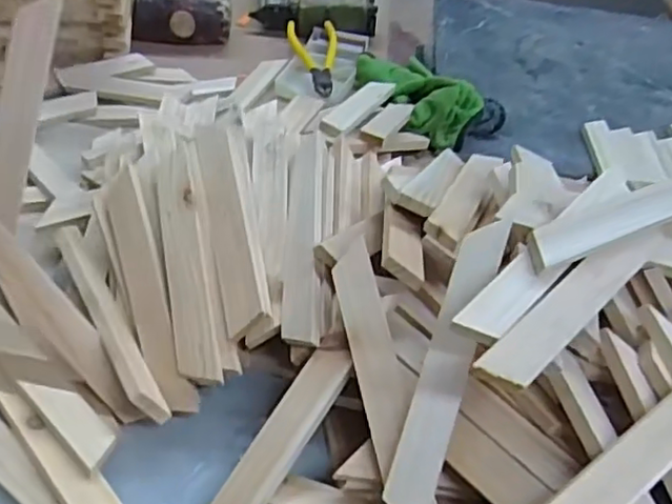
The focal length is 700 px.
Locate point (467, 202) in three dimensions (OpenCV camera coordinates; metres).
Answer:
(0.096, -0.036, 0.514)

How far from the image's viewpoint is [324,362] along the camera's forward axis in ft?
1.41

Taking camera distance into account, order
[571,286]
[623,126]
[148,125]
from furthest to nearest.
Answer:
[623,126] > [148,125] > [571,286]

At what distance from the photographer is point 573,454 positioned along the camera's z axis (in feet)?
1.28

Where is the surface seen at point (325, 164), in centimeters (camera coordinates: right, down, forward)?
(-0.8, -6.6, 52.6)

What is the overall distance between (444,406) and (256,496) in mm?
121

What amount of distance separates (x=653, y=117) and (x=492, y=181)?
1.254ft

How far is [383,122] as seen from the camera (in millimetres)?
651

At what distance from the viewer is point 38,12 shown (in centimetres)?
42.5

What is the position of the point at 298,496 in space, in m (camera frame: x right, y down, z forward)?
(-0.022, 0.143, 0.407)

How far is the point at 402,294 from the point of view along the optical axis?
460 mm

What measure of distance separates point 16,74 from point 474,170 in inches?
13.44

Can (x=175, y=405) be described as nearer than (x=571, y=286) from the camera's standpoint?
No

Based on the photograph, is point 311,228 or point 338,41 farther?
point 338,41

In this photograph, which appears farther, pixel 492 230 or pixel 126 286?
pixel 126 286

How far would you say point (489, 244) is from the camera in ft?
1.40

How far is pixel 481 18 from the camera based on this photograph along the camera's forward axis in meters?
0.92

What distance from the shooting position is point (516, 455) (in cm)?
39.0

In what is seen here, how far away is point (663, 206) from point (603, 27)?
58.6 centimetres

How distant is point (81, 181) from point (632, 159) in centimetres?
52.4

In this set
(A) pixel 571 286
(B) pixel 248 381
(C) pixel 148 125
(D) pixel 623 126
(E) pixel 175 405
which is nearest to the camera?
(A) pixel 571 286

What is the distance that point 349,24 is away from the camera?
82.7cm

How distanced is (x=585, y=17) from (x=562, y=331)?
2.328 ft
